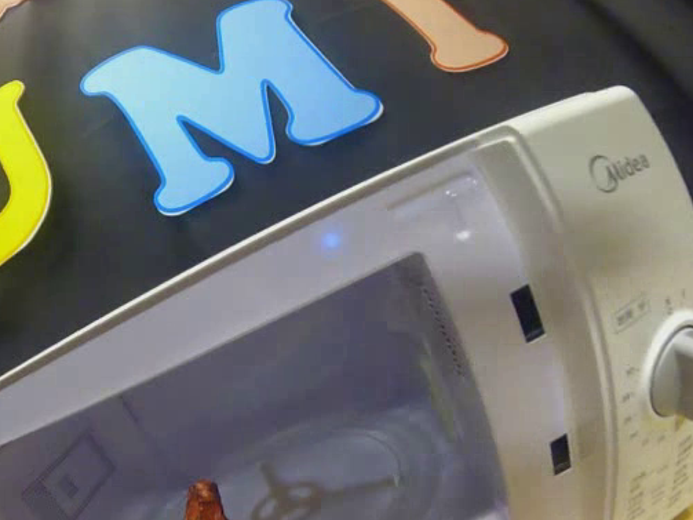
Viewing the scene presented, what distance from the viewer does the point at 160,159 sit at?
0.534m

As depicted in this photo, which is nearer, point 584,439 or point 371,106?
point 584,439

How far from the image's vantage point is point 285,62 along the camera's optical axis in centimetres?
56.3

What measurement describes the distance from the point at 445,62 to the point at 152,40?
1.347 ft

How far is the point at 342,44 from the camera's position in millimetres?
574

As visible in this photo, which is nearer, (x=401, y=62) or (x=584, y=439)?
(x=584, y=439)

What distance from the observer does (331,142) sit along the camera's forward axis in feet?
1.838

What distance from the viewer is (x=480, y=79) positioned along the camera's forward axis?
0.591 meters

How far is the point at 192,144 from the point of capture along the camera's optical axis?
1.772 ft

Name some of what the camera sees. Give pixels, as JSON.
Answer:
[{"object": "white microwave", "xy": [588, 291]}, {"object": "glass turntable", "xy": [340, 498]}]

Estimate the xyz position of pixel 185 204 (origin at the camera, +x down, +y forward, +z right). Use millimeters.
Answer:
(-83, 535, -194)

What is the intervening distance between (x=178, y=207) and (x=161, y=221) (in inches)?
1.14

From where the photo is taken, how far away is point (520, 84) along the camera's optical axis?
59.6 centimetres

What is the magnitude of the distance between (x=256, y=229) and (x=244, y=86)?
226 millimetres

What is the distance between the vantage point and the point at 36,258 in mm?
507

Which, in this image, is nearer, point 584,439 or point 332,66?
point 584,439

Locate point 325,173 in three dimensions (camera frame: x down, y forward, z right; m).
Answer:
(-0.123, 0.557, -0.020)

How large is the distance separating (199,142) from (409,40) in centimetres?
35.3
